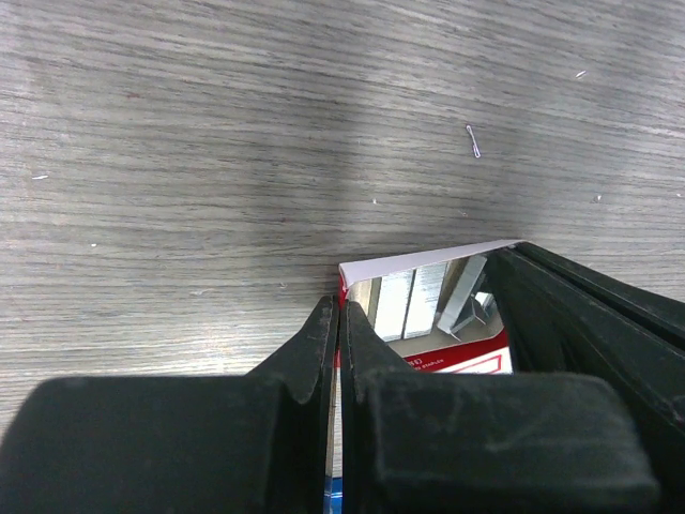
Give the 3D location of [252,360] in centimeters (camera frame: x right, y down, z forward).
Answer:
(-3.4, 3.8, 15.9)

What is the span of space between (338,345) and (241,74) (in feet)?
0.239

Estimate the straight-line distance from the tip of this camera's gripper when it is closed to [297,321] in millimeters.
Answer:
17

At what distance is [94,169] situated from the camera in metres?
0.108

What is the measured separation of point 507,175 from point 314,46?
8.0cm

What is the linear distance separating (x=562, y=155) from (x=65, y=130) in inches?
6.06

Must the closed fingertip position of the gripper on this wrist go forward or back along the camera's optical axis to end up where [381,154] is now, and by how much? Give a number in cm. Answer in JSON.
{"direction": "back", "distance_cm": 2.1}

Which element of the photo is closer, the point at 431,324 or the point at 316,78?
the point at 316,78

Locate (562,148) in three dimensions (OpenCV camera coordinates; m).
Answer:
(0.078, -0.039, 0.147)

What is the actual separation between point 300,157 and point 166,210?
41 millimetres

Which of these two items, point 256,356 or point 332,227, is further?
point 256,356

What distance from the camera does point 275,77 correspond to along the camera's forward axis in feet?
0.356

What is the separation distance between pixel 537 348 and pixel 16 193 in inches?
6.03

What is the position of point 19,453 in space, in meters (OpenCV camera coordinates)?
(-0.024, 0.015, 0.031)

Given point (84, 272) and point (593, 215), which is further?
point (593, 215)

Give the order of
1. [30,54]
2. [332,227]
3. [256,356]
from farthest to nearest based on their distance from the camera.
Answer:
[256,356] → [332,227] → [30,54]

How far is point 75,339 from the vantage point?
0.133m

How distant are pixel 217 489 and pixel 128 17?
0.102m

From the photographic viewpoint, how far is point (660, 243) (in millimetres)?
194

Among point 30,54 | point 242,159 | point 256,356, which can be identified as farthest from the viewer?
point 256,356

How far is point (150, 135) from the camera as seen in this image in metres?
0.107

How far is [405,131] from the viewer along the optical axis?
0.417 feet

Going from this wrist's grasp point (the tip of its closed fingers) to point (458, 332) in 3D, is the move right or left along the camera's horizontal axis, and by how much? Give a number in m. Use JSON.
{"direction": "right", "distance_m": 0.050}

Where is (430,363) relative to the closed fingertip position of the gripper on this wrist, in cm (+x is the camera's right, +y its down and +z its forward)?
(3.8, 2.6, 2.1)

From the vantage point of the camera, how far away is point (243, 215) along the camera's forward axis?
126 mm

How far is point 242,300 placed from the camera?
14.3 centimetres

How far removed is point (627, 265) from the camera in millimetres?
195
